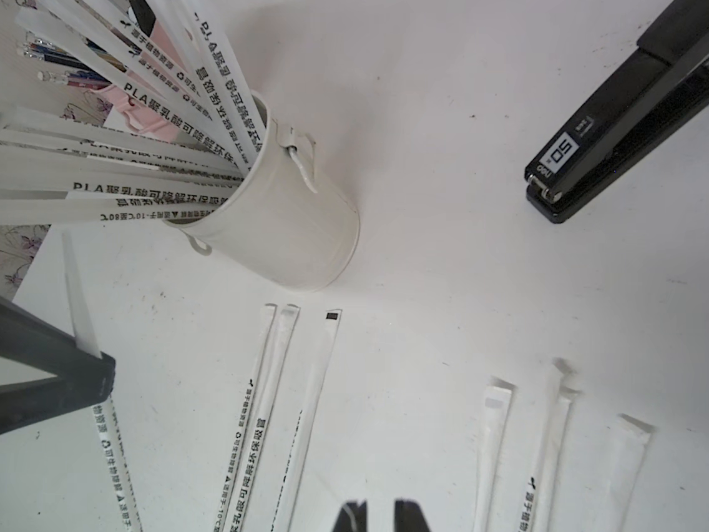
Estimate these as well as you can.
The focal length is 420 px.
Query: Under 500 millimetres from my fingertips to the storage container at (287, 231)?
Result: Yes.
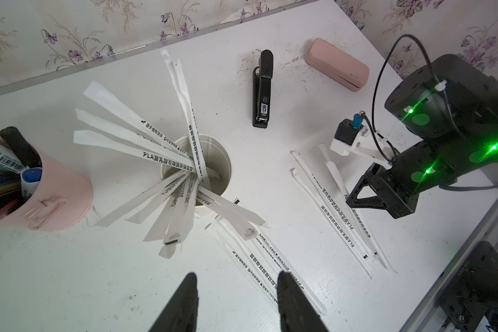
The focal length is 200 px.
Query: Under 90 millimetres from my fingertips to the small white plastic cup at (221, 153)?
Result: No.
